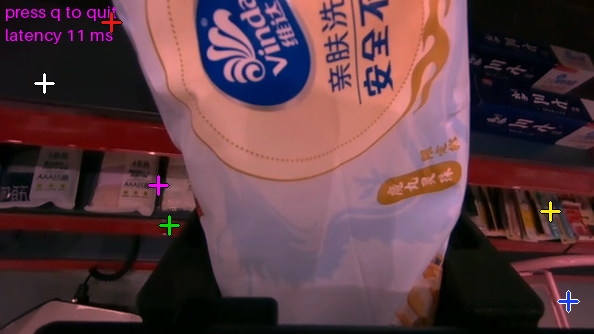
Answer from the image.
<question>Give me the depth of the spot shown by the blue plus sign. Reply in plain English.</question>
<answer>Close to 1279 mm.</answer>
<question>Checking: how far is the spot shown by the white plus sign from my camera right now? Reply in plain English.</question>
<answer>Approximately 290 mm.</answer>
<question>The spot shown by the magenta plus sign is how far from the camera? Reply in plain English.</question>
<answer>It's 679 mm away.</answer>
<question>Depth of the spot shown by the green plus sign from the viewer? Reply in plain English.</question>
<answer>Somewhere near 678 mm.</answer>
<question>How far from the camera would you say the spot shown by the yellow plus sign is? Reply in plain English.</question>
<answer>Somewhere near 901 mm.</answer>
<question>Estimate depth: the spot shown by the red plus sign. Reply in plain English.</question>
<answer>I'd estimate 329 mm.</answer>
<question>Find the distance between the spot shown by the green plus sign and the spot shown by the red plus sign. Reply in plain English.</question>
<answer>Around 460 mm, point to point.</answer>
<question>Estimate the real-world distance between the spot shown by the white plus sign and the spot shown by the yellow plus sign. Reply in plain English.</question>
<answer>Somewhere around 1197 mm.</answer>
